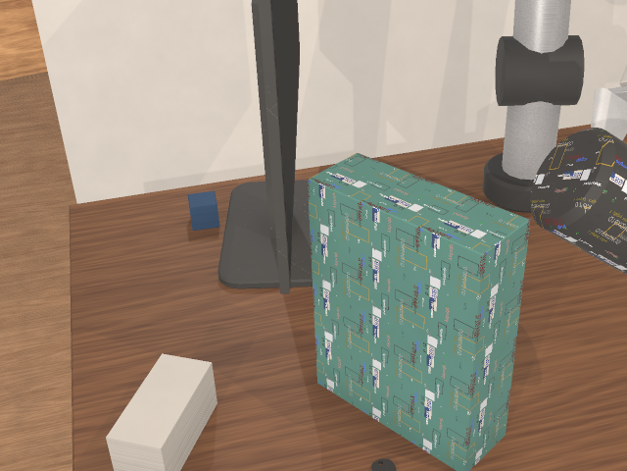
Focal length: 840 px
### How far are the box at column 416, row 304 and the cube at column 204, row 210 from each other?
Close to 42.3 cm.

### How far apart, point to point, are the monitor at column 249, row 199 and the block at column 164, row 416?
Around 41.0 cm.

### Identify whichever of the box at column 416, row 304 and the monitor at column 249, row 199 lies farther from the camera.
The monitor is further.

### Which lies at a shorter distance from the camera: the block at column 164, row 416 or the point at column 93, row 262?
The block at column 164, row 416 is closest.

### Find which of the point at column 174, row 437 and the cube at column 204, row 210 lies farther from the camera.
The cube at column 204, row 210 is further away.

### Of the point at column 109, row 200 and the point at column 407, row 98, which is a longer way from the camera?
That would be the point at column 407, row 98.

